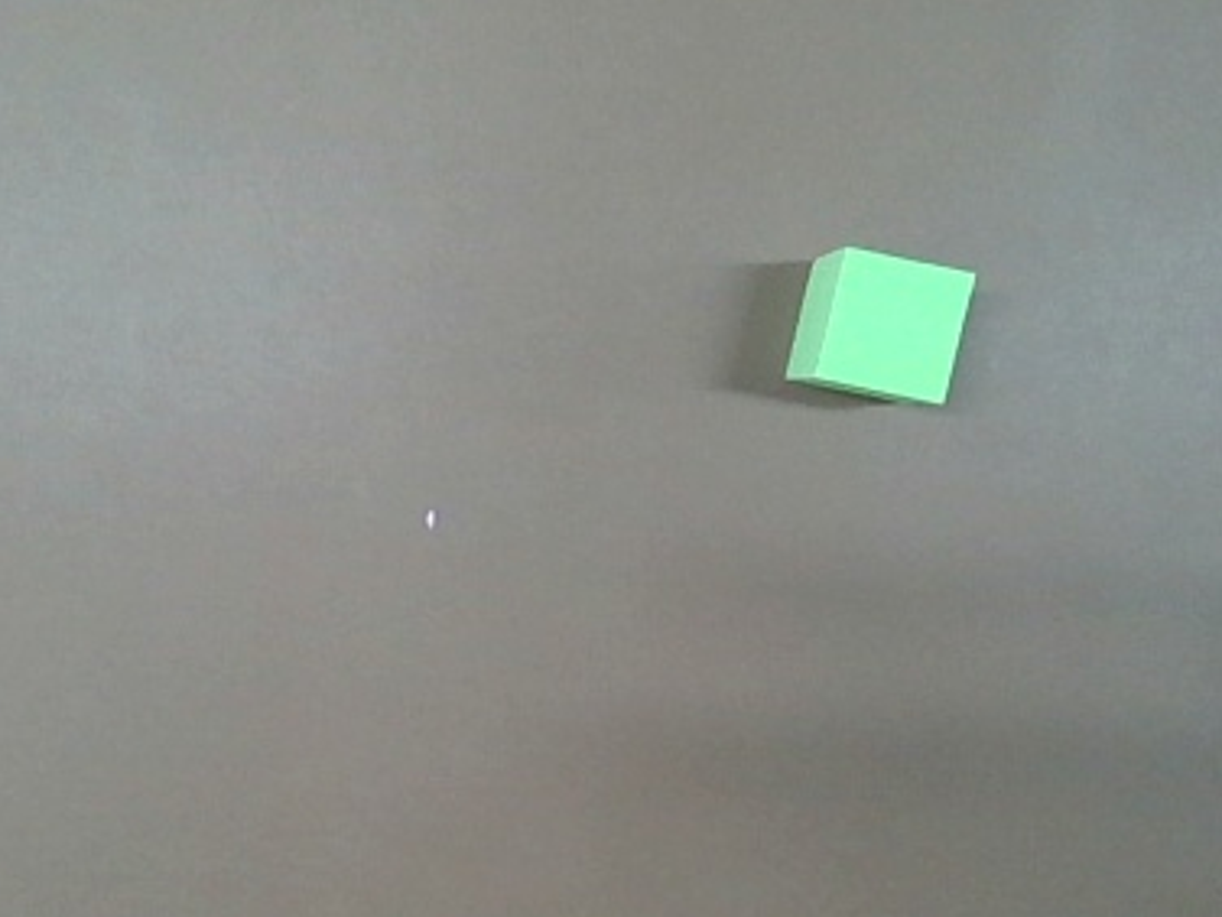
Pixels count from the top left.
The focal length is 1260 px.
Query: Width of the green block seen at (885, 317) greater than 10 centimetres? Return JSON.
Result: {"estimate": false}
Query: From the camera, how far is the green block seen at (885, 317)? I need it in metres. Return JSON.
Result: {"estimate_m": 0.572}
